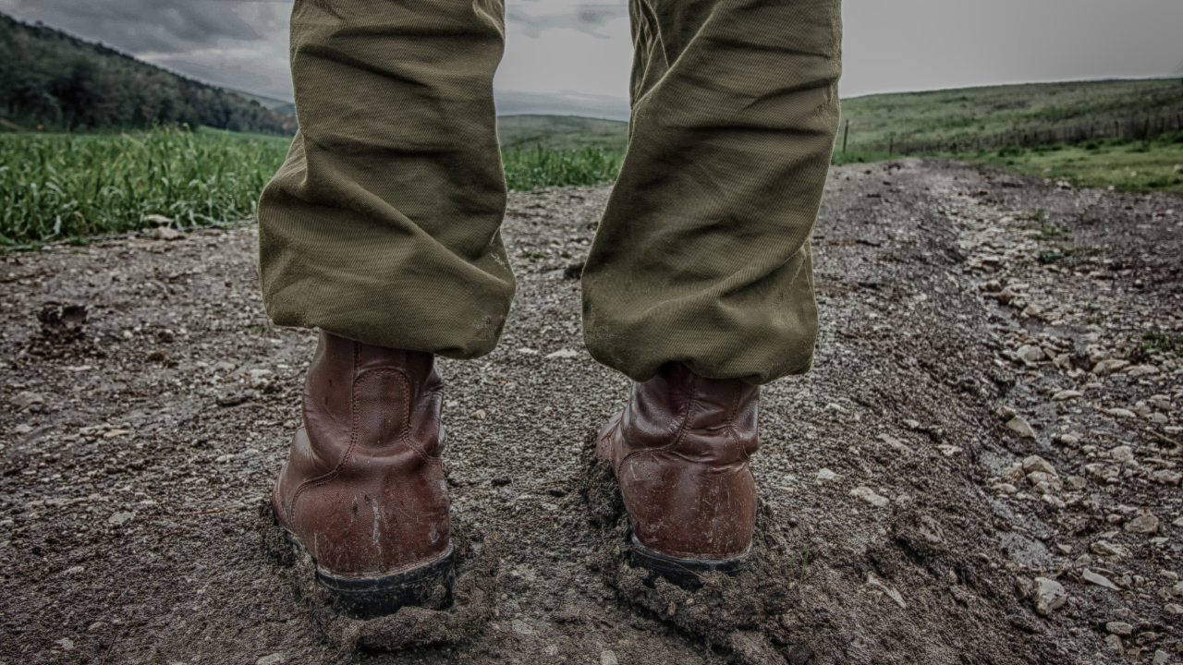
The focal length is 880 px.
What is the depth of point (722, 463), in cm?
54.0
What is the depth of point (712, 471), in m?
0.538
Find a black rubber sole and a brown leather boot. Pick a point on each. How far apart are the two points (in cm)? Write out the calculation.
Black rubber sole: at (389, 587), depth ≈ 50.2 cm
Brown leather boot: at (371, 477), depth ≈ 50.1 cm
Offset in the image plane ≈ 6.4 cm
Depth offset = 50.2 - 50.1 = 0.1 cm
Straight-line distance = sqrt(offset in the image plane^2 + depth offset^2) = sqrt(6.4^2 + 0.1^2) = 6.4 cm
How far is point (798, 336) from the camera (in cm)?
53.1
